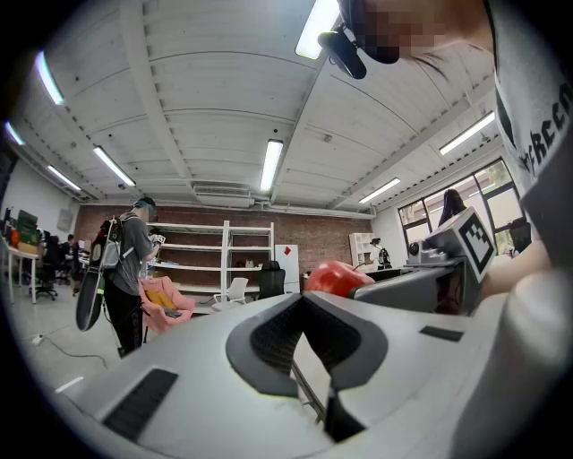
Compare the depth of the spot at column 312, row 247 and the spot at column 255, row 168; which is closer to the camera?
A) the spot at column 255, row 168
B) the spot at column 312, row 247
A
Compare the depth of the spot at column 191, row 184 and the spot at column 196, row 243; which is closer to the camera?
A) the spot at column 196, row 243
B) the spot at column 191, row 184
B
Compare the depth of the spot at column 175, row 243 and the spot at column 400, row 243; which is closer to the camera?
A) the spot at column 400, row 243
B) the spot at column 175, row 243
B
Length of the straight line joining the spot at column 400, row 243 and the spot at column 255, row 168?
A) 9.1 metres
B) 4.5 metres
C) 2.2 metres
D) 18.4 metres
B
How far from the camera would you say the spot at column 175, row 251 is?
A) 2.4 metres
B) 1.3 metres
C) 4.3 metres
A
